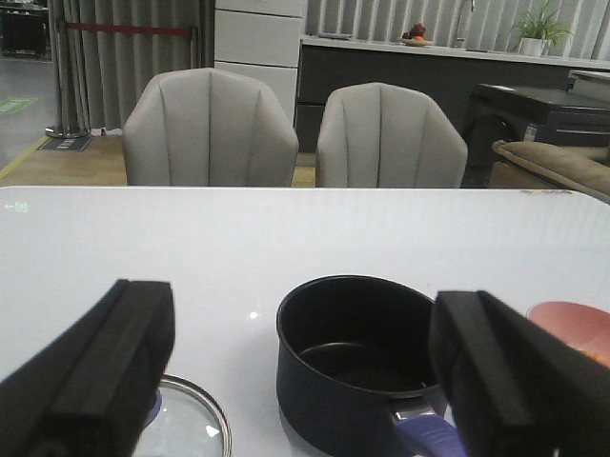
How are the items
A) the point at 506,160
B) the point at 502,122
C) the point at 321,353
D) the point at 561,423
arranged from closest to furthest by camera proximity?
the point at 561,423 → the point at 321,353 → the point at 506,160 → the point at 502,122

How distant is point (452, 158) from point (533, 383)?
1.409m

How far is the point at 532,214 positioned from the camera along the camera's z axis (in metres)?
0.959

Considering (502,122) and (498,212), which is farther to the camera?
(502,122)

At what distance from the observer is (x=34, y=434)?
0.214ft

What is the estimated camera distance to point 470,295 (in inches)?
3.98

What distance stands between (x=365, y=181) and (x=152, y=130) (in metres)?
0.649

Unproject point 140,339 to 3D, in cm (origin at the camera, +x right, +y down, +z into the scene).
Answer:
(-3.0, 2.4, 8.5)

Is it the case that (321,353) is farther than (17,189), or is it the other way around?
(17,189)

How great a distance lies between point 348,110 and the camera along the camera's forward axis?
1.414 meters

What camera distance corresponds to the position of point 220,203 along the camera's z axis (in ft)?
2.851

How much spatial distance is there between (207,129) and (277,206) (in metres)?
0.594

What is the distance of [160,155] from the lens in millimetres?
1300

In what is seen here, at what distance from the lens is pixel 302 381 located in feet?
1.234

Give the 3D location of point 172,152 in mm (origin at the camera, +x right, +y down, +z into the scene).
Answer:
(-381, -155, 1333)

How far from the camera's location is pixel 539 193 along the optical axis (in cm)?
108.6

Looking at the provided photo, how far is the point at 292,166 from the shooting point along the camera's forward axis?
52.78 inches

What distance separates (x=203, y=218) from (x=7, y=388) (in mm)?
742

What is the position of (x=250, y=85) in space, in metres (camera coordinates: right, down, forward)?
(-0.164, -0.361, 1.383)

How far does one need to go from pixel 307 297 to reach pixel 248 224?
344mm

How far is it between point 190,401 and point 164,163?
97.3cm

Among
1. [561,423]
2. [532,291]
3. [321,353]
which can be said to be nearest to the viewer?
[561,423]

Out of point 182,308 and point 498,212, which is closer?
point 182,308
